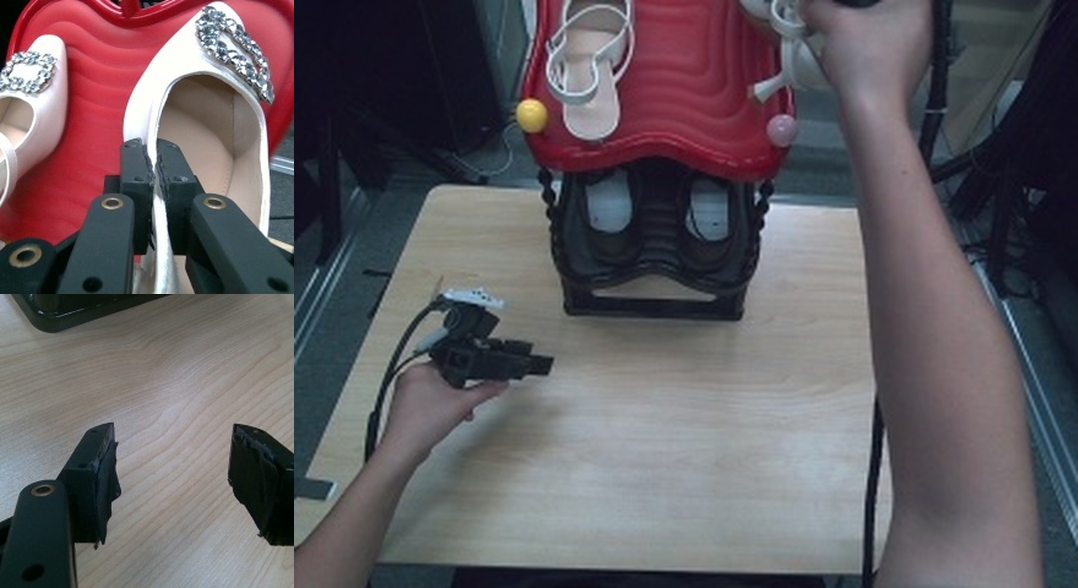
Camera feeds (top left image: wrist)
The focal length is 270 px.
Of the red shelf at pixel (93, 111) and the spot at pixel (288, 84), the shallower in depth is the spot at pixel (288, 84).
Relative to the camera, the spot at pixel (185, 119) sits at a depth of seventeen centimetres.
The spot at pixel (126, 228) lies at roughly six centimetres from the camera.
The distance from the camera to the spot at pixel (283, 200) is one hundred twenty-four centimetres.
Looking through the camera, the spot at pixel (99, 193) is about twenty-three centimetres away.
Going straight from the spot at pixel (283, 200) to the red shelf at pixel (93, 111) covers one hundred twenty-two centimetres.
